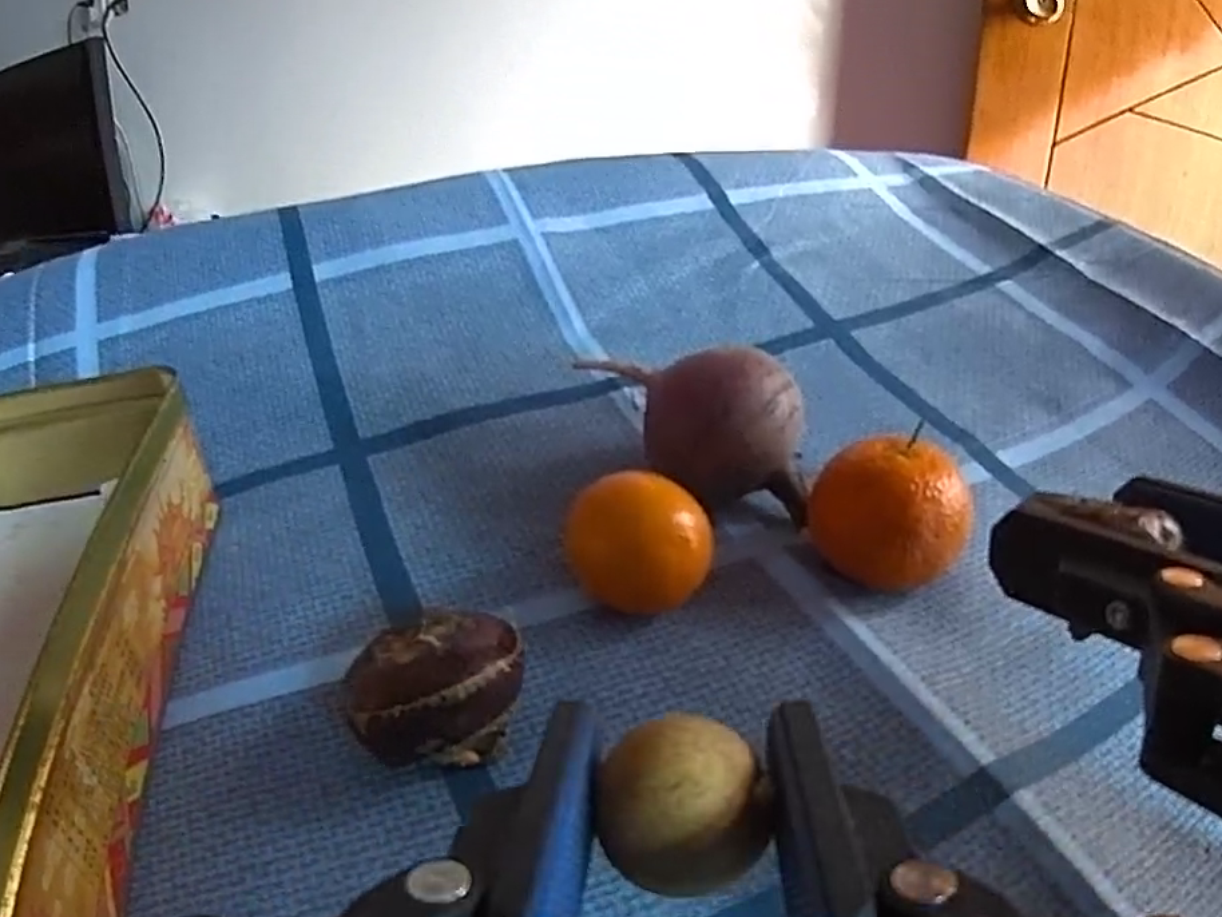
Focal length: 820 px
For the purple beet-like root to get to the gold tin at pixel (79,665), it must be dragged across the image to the left.
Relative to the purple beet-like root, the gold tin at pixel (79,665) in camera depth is closer.
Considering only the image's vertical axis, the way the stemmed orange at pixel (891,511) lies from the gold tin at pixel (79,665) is up.
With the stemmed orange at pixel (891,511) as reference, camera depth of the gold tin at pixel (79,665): closer.
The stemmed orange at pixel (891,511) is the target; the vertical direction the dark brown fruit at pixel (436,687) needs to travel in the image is up.
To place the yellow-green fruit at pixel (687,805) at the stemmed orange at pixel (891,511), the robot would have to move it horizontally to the right in the image.
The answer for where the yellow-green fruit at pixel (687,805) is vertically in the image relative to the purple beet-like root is down.
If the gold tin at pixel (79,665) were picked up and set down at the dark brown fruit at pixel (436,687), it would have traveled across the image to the right.
